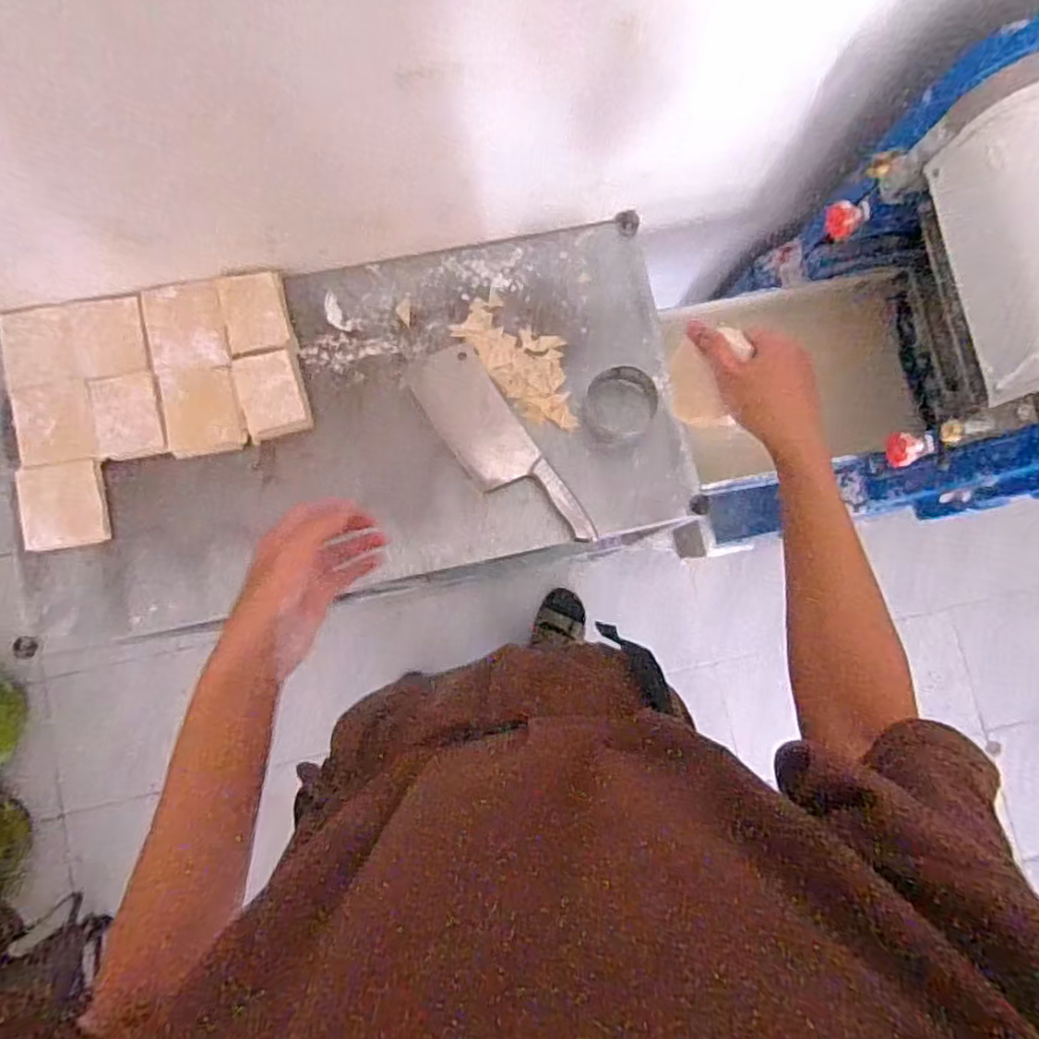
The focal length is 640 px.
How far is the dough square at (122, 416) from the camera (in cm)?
71.5
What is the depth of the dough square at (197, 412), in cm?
73.2
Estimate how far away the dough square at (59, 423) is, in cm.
70.0
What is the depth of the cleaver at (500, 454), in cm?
75.3
